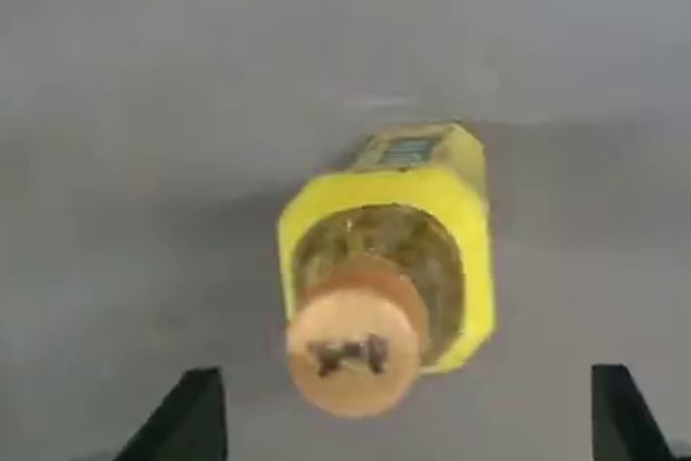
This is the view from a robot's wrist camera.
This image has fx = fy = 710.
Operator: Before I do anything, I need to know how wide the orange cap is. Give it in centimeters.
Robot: 3.3
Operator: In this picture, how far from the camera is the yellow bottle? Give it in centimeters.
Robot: 18.2
